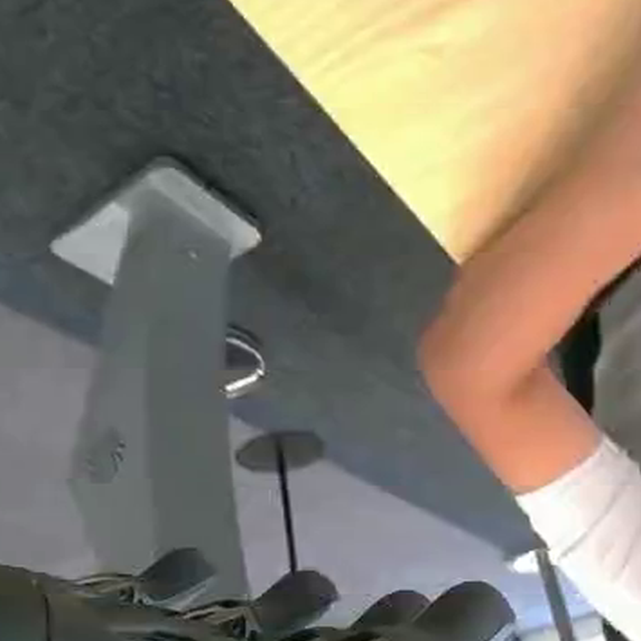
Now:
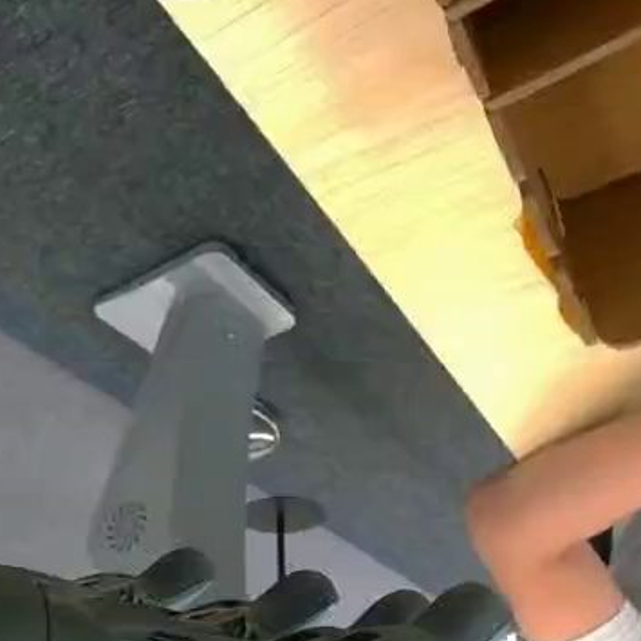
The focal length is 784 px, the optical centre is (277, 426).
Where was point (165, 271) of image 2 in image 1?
[116, 196]
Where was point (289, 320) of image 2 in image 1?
[255, 235]
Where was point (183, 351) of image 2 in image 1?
[143, 279]
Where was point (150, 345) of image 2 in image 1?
[110, 278]
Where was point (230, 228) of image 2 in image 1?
[177, 140]
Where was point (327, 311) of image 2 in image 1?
[294, 221]
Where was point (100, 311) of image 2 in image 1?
[56, 248]
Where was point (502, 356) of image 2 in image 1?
[417, 122]
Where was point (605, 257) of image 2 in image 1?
out of view
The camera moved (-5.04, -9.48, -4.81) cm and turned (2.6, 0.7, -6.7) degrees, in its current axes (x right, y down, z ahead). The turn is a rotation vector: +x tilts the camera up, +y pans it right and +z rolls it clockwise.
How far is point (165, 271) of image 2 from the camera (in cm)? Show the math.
In image 1: (116, 196)
Lens distortion: small
Without the rotation = (116, 196) rotated by (-2.6, -0.7, 6.7) degrees = (134, 216)
Shift in y = 216 − 271 = -55 px
Pixels from centre = 216 − 426 = -210 px
Depth = (focal length × move down − pixels from centre × move ahead) ÷ shift = (784 × (-9.48) − (-210) × (-4.81)) ÷ (-55) = (-7432.32 − 1010.1) ÷ (-55) = -8442.42 ÷ (-55) = 153.5 cm
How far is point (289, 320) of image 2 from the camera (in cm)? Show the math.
In image 1: (255, 235)
Lens distortion: small
Without the rotation = (255, 235) rotated by (-2.6, -0.7, 6.7) degrees = (266, 270)
Shift in y = 270 − 320 = -50 px
Pixels from centre = 270 − 426 = -156 px
Depth = (focal length × move down − pixels from centre × move ahead) ÷ shift = (784 × (-9.48) − (-156) × (-4.81)) ÷ (-50) = (-7432.32 − 750.36) ÷ (-50) = -8182.68 ÷ (-50) = 163.7 cm
